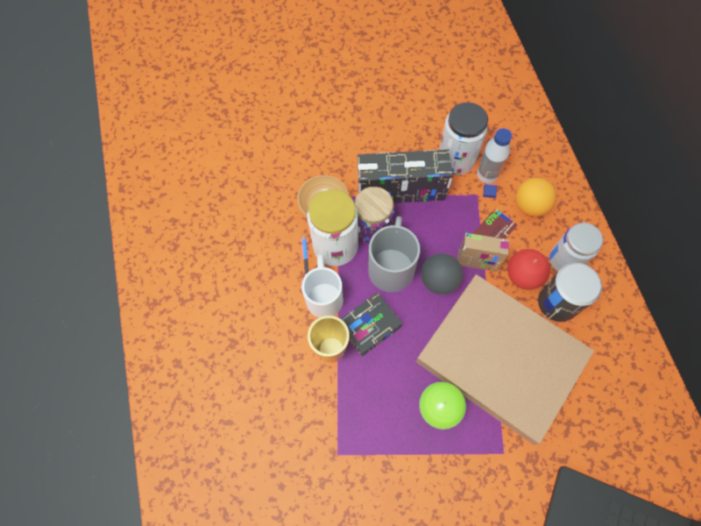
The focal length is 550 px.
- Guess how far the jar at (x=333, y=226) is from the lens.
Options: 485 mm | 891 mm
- 891 mm
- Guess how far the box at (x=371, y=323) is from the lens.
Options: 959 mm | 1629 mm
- 959 mm
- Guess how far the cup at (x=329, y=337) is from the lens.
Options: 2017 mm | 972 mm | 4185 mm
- 972 mm
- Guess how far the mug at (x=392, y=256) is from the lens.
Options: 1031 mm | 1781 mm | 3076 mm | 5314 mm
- 1031 mm
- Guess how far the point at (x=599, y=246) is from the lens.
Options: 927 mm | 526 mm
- 927 mm
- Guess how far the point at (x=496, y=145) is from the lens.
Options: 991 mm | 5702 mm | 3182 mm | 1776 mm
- 991 mm
